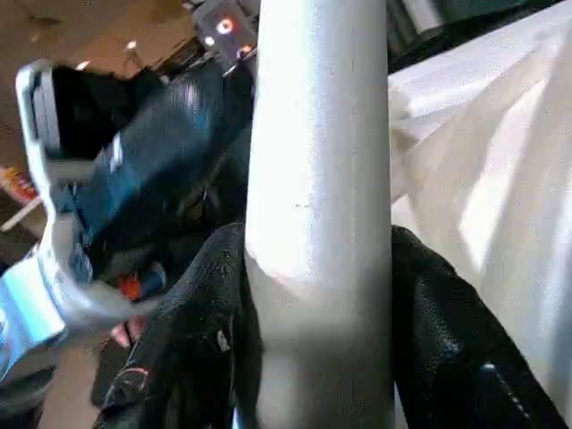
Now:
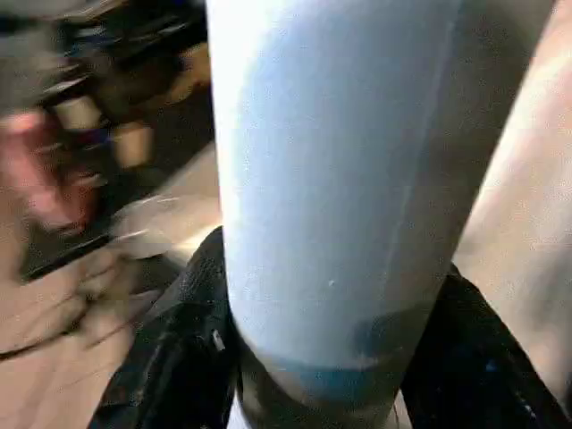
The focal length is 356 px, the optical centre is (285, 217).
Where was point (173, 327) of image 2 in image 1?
on the gripper
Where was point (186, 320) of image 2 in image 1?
on the gripper
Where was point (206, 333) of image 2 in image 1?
on the gripper
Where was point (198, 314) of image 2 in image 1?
on the gripper
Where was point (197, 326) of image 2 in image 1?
on the gripper
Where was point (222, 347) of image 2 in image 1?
on the gripper
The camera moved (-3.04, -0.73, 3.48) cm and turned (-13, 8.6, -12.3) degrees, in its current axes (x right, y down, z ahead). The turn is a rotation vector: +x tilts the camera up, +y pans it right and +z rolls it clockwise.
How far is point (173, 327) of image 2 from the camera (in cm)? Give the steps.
Same point in image 1: it moves with the camera, so can't triangulate
Depth by eye ≈ 6.1 cm
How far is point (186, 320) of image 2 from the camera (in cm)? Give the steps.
Same point in image 1: it moves with the camera, so can't triangulate
Depth by eye ≈ 6.3 cm
